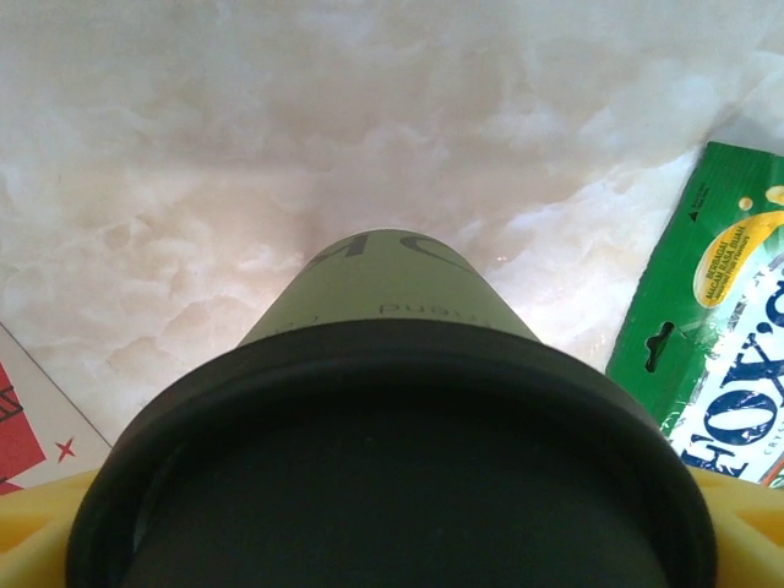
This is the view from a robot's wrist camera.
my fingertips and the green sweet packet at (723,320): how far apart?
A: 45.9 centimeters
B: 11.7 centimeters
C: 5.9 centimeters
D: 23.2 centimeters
B
